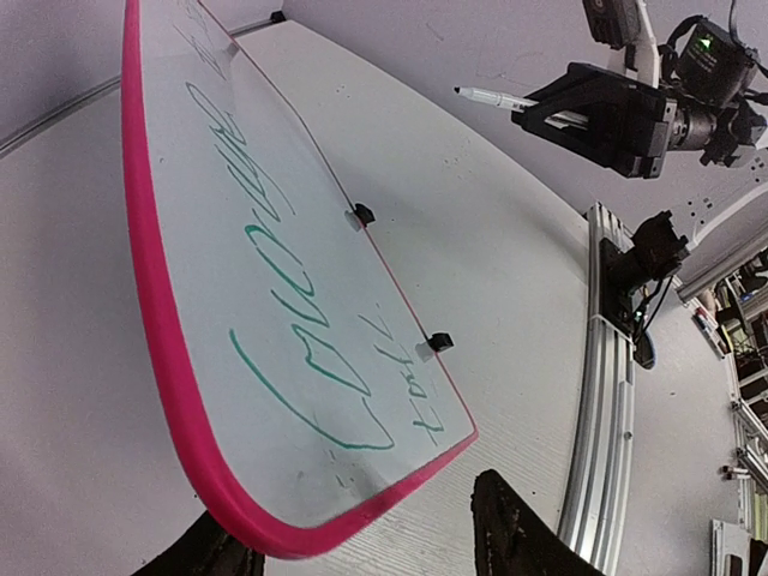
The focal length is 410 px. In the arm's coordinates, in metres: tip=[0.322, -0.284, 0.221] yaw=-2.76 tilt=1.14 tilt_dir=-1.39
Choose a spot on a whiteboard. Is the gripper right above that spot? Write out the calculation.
Whiteboard: at (310, 411)
Spot straight below the gripper: (371, 488)
Error right in the image: about -0.019 m
Error up in the image: about 0.018 m
Image right, in the arm's axes = (cos(yaw), sin(yaw)) = (cos(-2.76), sin(-2.76)) = (-0.928, -0.372)
Image up, in the arm's axes = (-sin(yaw), cos(yaw)) = (0.372, -0.928)
Move = error right * image right + error up * image up = -0.019 * (-0.928, -0.372) + 0.018 * (0.372, -0.928) = (0.024, -0.010) m
Goal = tip + move = (0.322, -0.284) + (0.024, -0.010) = (0.346, -0.294) m
Length of the move = sqrt(0.024^2 + (-0.010)^2) = 0.026 m
Lined up (within 0.02 m)? 0.026 >= 0.02, so no
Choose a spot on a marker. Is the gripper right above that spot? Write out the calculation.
Marker: at (495, 99)
Spot straight below the gripper: (371, 488)
Error right in the image: about 0.073 m
Error up in the image: about 0.214 m
Image right, in the arm's axes = (cos(yaw), sin(yaw)) = (cos(-2.76), sin(-2.76)) = (-0.928, -0.372)
Image up, in the arm's axes = (-sin(yaw), cos(yaw)) = (0.372, -0.928)
Move = error right * image right + error up * image up = 0.073 * (-0.928, -0.372) + 0.214 * (0.372, -0.928) = (0.012, -0.226) m
Goal = tip + move = (0.322, -0.284) + (0.012, -0.226) = (0.334, -0.510) m
Length of the move = sqrt(0.012^2 + (-0.226)^2) = 0.226 m
Lined up (within 0.02 m)? 0.226 >= 0.02, so no
